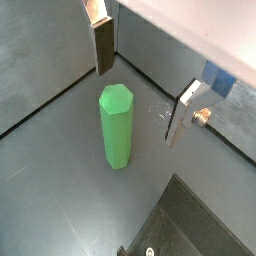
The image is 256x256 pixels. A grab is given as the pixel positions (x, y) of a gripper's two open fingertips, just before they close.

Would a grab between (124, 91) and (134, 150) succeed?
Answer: Yes

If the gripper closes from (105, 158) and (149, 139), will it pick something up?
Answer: No

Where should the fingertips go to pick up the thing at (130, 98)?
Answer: [[93, 122], [141, 118]]

